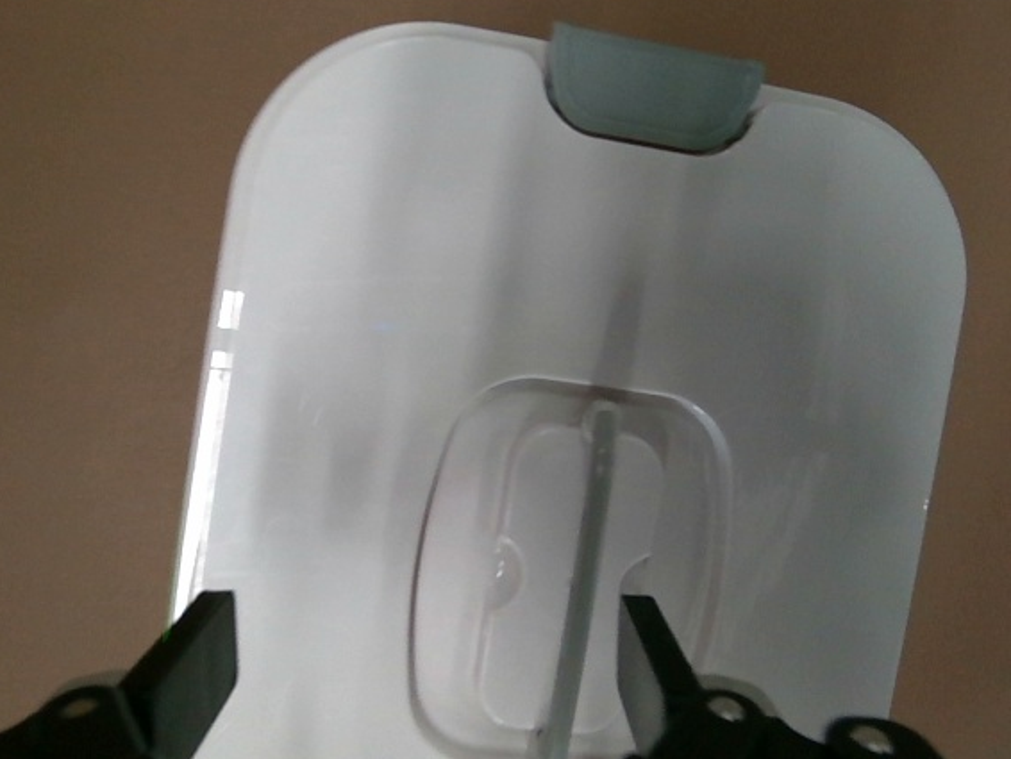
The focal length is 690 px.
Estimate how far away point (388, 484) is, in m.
0.213
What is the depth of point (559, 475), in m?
0.217
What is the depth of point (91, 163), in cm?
33.9
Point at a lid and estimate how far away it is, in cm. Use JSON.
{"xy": [458, 272], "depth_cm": 21.0}
